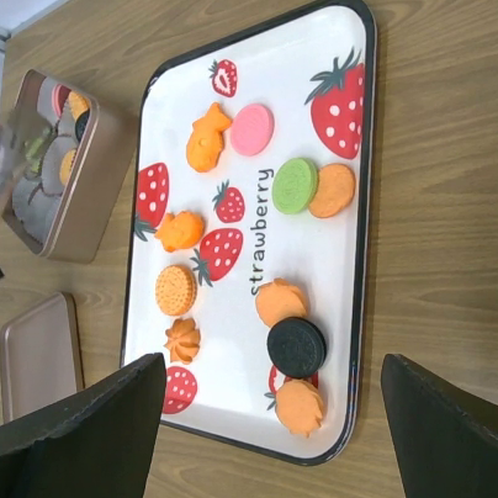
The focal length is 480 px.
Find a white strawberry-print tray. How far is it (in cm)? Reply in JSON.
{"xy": [330, 276], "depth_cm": 36.1}
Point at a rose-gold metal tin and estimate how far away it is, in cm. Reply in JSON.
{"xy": [104, 175], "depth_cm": 51.8}
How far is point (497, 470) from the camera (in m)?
0.075
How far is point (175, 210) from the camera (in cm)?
47.5
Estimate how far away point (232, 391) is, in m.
0.414
